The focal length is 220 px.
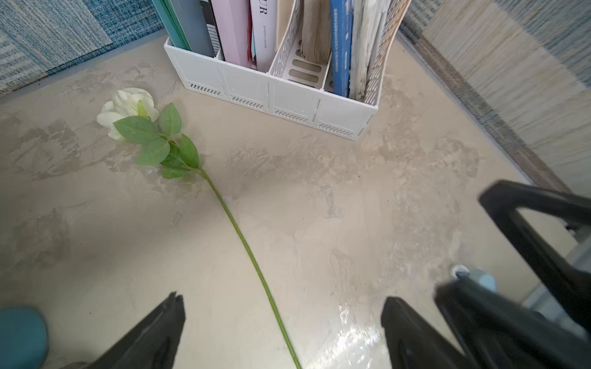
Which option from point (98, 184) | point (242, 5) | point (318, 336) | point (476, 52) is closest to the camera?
point (242, 5)

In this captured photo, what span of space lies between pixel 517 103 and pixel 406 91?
0.594ft

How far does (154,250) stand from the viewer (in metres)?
0.320

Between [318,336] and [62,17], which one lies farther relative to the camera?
[62,17]

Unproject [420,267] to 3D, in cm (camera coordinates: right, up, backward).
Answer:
(19.1, -12.0, -35.2)

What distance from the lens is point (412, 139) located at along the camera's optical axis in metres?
0.414

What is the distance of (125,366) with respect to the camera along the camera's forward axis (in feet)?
0.198

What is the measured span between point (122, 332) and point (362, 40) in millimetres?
480

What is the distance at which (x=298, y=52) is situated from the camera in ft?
1.402

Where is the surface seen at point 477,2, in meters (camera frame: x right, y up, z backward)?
(0.310, 0.292, -0.391)

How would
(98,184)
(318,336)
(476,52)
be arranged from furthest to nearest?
(476,52), (98,184), (318,336)

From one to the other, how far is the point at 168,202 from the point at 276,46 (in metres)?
0.281

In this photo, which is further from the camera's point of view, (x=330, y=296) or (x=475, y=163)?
(x=475, y=163)

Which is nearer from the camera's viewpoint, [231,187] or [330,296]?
[330,296]

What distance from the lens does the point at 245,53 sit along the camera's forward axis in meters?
0.347

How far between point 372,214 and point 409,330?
300mm

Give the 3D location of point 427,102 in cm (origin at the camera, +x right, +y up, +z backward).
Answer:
(25.4, 14.8, -44.0)

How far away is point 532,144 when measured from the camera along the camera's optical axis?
1.369 ft

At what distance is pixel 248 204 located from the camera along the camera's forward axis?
1.154ft

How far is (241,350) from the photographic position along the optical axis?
29.9cm

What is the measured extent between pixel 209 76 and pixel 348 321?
15.86 inches

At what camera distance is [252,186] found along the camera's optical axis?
36.0cm

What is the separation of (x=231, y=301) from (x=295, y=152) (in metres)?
0.238
